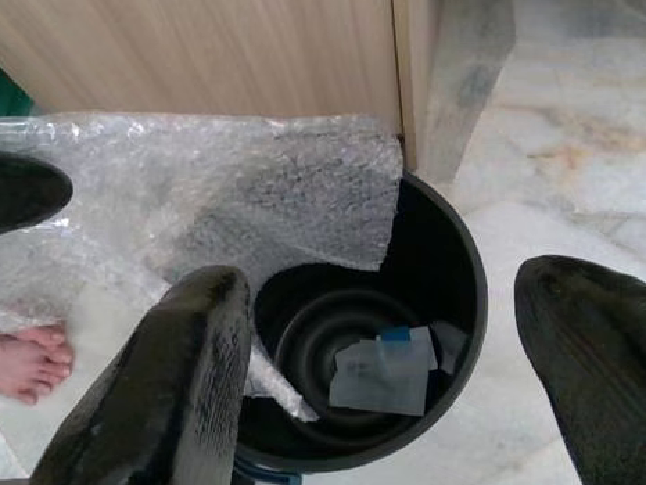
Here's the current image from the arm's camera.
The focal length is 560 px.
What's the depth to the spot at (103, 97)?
Around 0.937 metres

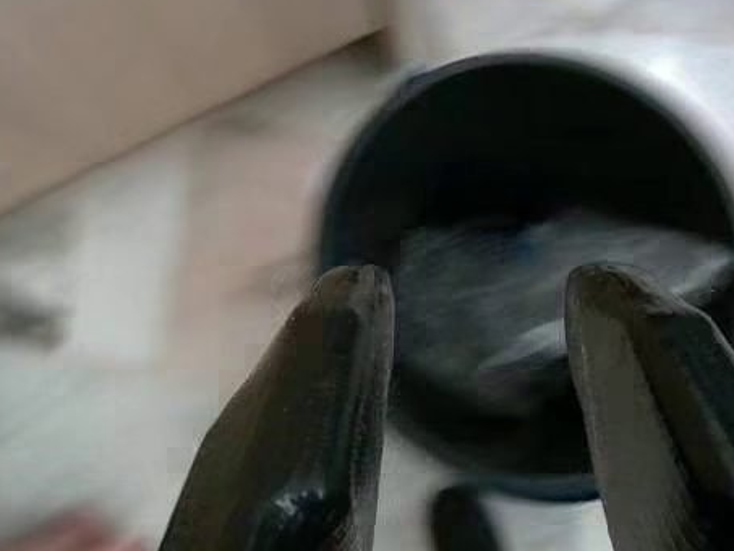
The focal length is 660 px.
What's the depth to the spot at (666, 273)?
Around 0.396 metres

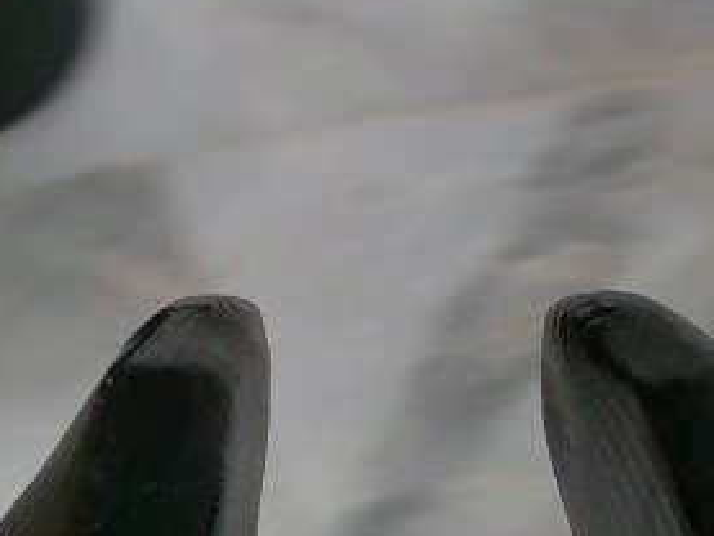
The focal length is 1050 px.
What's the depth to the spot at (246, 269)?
Around 0.768 metres

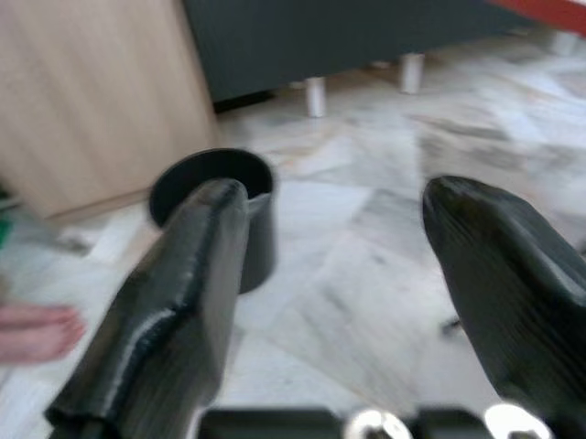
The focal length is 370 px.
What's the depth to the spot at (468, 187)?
Around 0.081 metres

